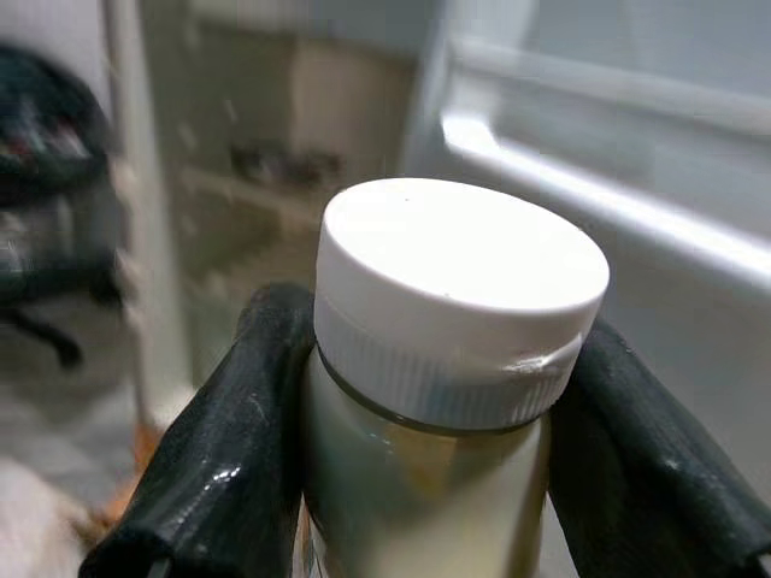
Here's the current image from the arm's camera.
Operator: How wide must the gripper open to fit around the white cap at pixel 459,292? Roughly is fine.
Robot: 3 cm
